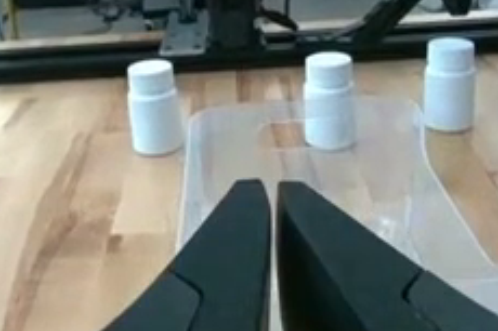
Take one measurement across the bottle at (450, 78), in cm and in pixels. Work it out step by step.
True size ≈ 7.6 cm
Endpoints: (450, 40), (450, 130)
Size in the image = 130 - 40 = 90 px
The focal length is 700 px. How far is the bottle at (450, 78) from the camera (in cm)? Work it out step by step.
Distance = focal length · true size / size in the image = 700 · 7.6 / 90 = 59.1 cm
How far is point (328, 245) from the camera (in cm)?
8.1
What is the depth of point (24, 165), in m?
0.57
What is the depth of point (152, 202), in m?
0.51
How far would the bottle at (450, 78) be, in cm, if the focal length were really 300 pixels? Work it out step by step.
Distance = focal length · true size / size in the image = 300 · 7.6 / 90 = 25.3 cm
